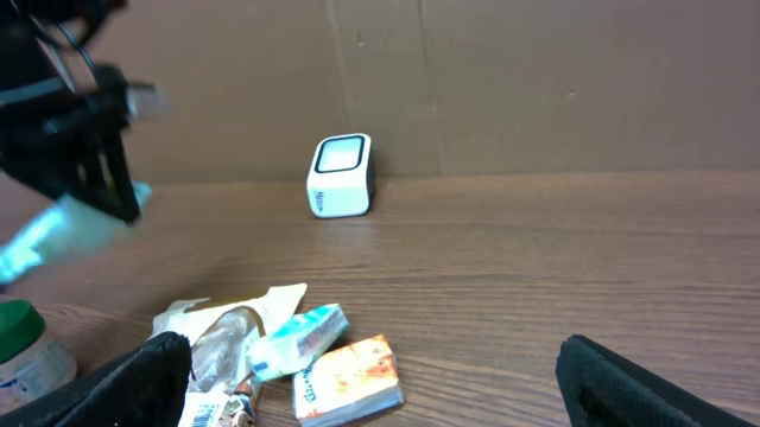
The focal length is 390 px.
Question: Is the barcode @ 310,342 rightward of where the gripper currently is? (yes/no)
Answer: no

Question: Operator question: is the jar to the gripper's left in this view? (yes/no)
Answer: yes

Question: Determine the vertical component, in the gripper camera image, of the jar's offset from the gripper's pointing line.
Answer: down: 18.5 cm

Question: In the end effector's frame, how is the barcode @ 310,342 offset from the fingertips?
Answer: left: 5.2 cm, then down: 14.5 cm, then forward: 15.7 cm

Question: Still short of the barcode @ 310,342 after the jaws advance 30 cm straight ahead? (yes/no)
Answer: no

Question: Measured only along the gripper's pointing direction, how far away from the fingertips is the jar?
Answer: 16.9 cm

